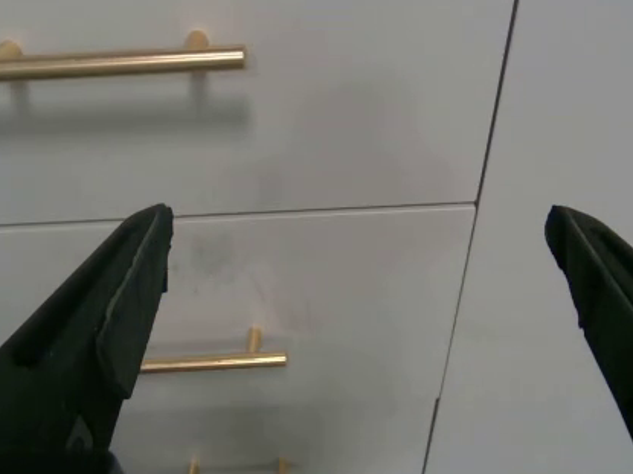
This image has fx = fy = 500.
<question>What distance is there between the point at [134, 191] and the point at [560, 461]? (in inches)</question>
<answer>That's roughly 23 inches.</answer>
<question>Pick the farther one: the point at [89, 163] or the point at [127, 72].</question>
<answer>The point at [89, 163], it's more distant.</answer>
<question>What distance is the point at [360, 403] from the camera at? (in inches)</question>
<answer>I'd estimate 20 inches.</answer>
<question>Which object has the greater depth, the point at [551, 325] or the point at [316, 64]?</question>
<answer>That would be the point at [551, 325].</answer>
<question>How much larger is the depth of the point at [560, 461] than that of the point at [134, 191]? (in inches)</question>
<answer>The point at [560, 461] sits 11 inches further back.</answer>
